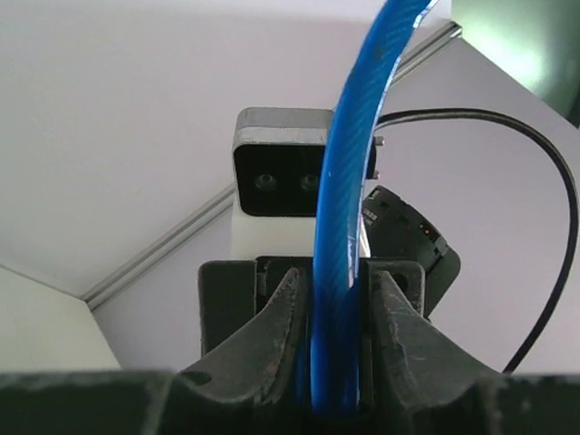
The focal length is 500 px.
1. Depth to the spot at pixel (5, 321), please. Tell me briefly.
697 millimeters or so.
2. Compute the norm of the vector from the spot at pixel (132, 240) to the spot at pixel (161, 158). Tell me briefly.
My estimate is 191 millimeters.
3. What's the camera's distance to the spot at pixel (574, 270)? Tell me briefly.
813 millimeters.
4. Along the viewing direction, how far away is the spot at pixel (122, 244)? Tell me briefly.
947 millimeters from the camera.
5. Which is closest to the camera between the spot at pixel (199, 189) and the spot at pixel (164, 58)? Tell me briefly.
the spot at pixel (164, 58)
6. Depth estimate for the spot at pixel (132, 240), please. Tell me briefly.
Looks like 957 millimeters.
7. How far does the spot at pixel (5, 321) sit from the spot at pixel (164, 58)? Tell me briefly.
Best guess: 407 millimeters.
8. Please verify whether the lens is less than 430 millimeters from the spot at pixel (161, 158).
no
